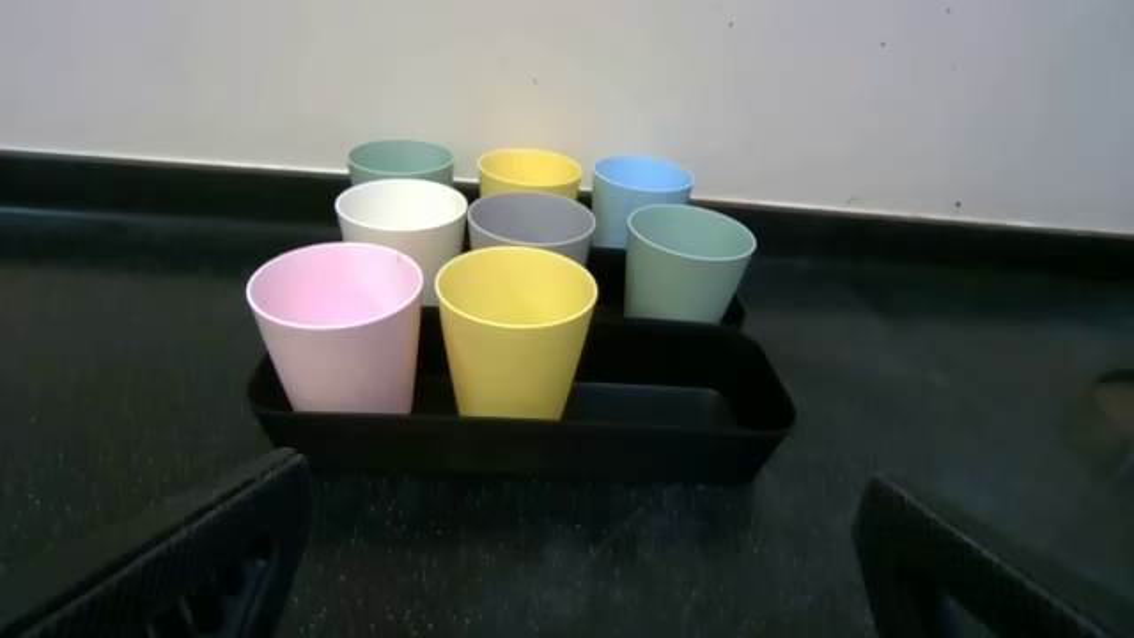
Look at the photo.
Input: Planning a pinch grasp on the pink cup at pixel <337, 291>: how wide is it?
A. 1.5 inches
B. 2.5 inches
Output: B
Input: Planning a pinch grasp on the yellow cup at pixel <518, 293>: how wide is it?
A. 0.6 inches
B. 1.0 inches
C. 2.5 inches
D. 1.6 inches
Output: C
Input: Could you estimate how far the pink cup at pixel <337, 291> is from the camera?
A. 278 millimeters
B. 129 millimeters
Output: A
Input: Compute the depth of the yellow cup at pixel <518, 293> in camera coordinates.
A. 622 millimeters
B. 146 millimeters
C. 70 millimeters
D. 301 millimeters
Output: D
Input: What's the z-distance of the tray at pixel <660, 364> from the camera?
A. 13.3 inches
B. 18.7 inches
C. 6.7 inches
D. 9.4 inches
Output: A
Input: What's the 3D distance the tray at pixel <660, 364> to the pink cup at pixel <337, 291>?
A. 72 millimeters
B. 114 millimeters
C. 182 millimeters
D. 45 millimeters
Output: C
